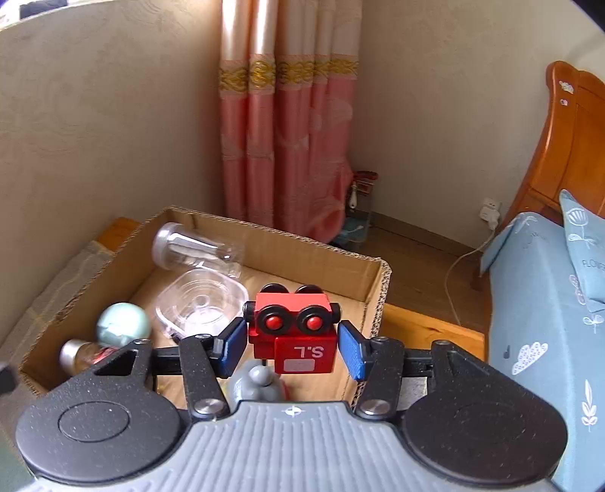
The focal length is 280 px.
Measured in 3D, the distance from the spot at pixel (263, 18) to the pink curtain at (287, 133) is 25.8 cm.
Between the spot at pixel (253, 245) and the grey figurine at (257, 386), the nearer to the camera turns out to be the grey figurine at (257, 386).
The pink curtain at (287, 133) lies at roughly 55.7 cm from the camera.
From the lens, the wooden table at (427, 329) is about 28.1 cm away.
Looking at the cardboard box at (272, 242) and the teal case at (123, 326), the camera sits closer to the teal case.
